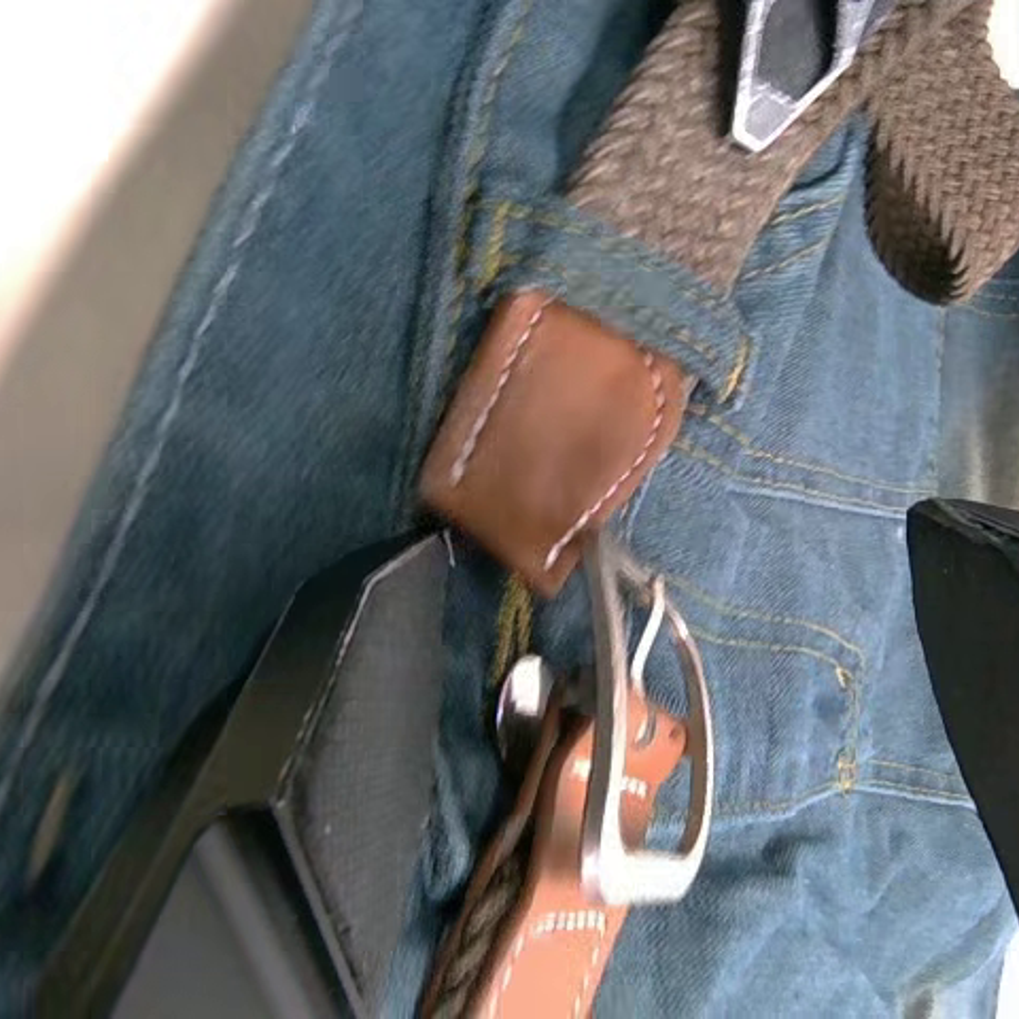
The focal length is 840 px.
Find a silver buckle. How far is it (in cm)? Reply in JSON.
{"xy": [618, 875], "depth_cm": 8.7}
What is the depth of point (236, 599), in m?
0.083
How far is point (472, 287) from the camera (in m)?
0.097
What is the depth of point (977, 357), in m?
0.273
